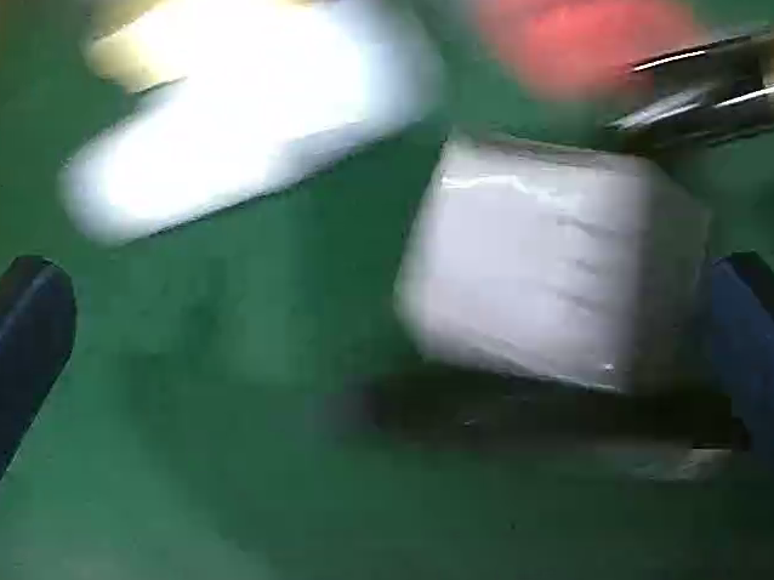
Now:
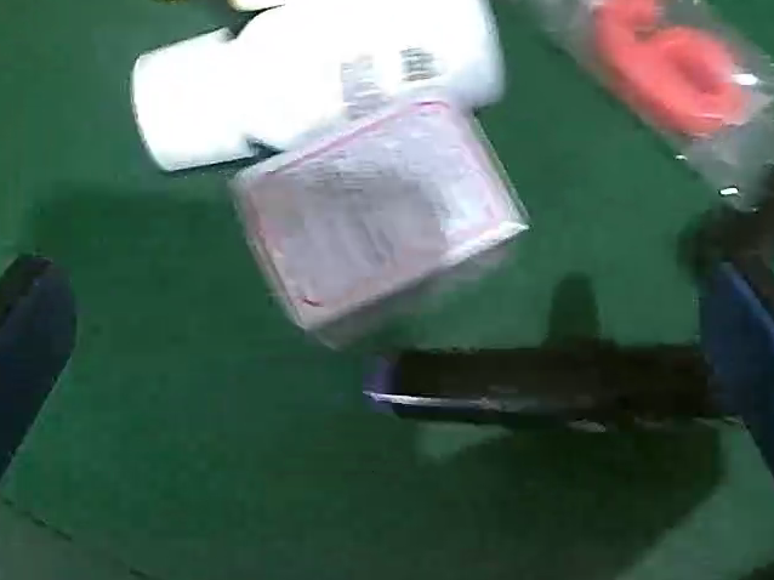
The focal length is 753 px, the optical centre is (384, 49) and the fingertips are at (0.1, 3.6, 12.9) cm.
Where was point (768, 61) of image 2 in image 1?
[716, 9]
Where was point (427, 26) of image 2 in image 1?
[335, 59]
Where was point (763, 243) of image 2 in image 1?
[737, 235]
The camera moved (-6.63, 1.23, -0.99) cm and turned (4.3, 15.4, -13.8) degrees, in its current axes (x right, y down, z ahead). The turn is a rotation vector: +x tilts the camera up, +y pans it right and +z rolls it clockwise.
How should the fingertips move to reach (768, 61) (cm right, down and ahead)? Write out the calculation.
Match in image 1: (716, 9)
Lens distortion: large, but it mostly cancels out here
With the camera's turn undone = (716, 9) rotated by (-4.3, -15.4, 13.8) degrees = (491, 117)
Disparity in x = 491 - 768 = -277 px
Pixels from centre = 491 - 384 = 107 px
Depth = (focal length * move right - pixels from centre * move ahead) / disparity = (753 * (-6.63) - 107 * (-0.99)) / (-277) = (-4992.39 - (-105.93)) / (-277) = -4886.46 / (-277) = 17.6 cm
Right of the camera: about 9.9 cm
Down from the camera: about 0.3 cm
From the fingertips = (right, down, depth) - fingertips = (9.9, 0.3, 17.6) - (0.1, 3.6, 12.9) = (9.8, -3.3, 4.7) cm
Between the fingers? no
